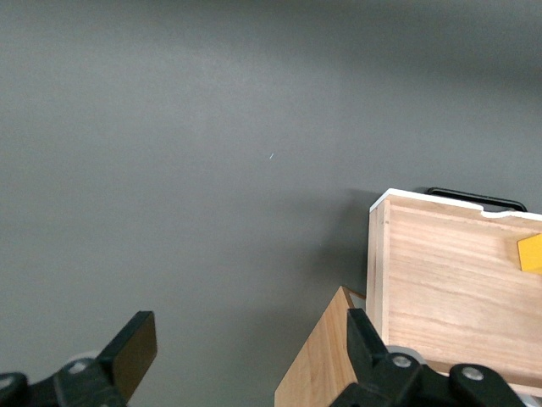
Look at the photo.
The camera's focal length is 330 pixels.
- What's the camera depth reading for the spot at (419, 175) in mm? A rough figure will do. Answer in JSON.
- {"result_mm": 526}
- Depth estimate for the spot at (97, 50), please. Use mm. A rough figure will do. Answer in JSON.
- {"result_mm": 492}
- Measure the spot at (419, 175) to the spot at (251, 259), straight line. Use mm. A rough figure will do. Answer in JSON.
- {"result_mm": 310}
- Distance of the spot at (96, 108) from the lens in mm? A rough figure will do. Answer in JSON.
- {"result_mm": 513}
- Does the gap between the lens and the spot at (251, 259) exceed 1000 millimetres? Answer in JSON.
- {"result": false}
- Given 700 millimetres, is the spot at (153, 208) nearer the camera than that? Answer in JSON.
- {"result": true}
